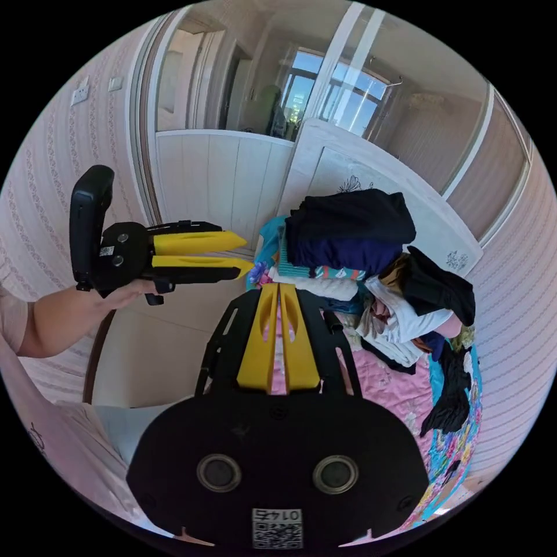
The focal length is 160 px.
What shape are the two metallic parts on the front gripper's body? Round.
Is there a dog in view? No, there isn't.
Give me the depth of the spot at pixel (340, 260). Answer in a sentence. The spot at pixel (340, 260) is at a depth of 16 in.
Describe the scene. A fisheye view shows a bedroom-like space with a stack of folded clothes and a loose heap of garments on pink and multicoloured fabric. A black gripper with yellow fingers is in the foreground, and a person's hand holds a similar one on the left. Behind the clothes are a white panel with floral decoration, glass panes and patterned wallpaper.
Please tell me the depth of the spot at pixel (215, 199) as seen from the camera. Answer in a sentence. From the lens, the spot at pixel (215, 199) is about 36 in away.
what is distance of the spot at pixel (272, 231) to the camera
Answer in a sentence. The z-distance from the camera to the spot at pixel (272, 231) is 32 in.
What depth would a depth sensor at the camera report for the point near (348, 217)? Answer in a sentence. The image puts the point near (348, 217) at a depth of 15 in.
